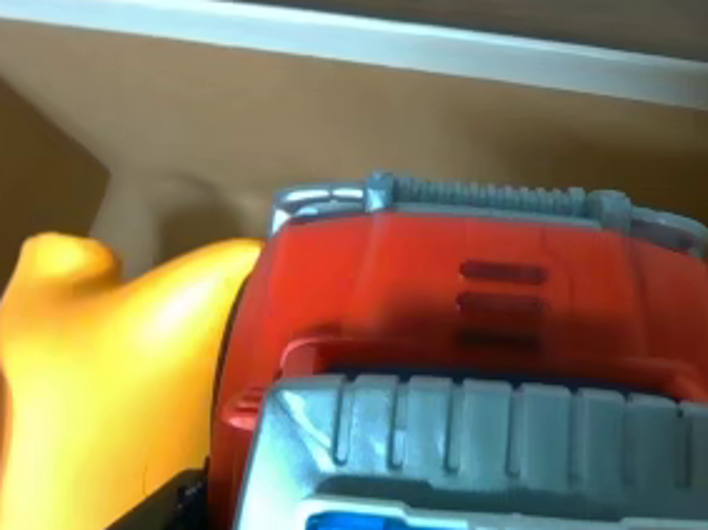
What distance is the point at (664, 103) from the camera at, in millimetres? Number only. 141
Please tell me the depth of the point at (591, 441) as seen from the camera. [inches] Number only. 2.7
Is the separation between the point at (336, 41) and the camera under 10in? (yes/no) yes
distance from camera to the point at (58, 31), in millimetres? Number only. 181
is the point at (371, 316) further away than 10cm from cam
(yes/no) no
